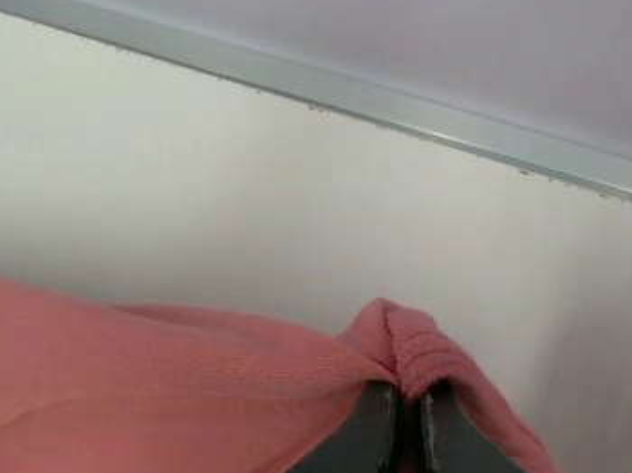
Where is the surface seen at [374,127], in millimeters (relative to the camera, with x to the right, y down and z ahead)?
(36, -64, 423)

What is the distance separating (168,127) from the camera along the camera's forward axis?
1.427 ft

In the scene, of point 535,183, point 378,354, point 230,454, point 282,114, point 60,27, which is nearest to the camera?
point 378,354

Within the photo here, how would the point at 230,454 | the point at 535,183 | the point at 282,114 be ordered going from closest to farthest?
the point at 230,454 → the point at 535,183 → the point at 282,114

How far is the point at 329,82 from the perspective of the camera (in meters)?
0.444

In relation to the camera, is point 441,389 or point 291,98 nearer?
point 441,389

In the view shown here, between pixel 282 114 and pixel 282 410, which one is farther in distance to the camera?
pixel 282 114

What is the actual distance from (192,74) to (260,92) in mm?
43

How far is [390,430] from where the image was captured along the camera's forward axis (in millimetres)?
105

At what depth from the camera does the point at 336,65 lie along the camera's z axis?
0.443m

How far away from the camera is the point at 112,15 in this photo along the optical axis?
1.561ft

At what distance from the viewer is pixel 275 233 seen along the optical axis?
0.403 metres

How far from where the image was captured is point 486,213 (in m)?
0.395

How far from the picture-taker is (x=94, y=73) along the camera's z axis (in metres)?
0.453

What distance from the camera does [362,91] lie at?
0.440 metres

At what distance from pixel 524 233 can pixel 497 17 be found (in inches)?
4.60

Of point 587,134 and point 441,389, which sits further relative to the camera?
point 587,134

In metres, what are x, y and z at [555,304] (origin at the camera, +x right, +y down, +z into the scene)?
(0.131, 0.037, 0.372)

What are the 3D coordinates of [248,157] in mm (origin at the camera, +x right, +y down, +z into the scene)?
(-37, -44, 423)

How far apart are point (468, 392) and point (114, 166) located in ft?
1.121

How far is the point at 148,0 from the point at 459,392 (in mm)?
392

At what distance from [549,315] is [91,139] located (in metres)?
0.280
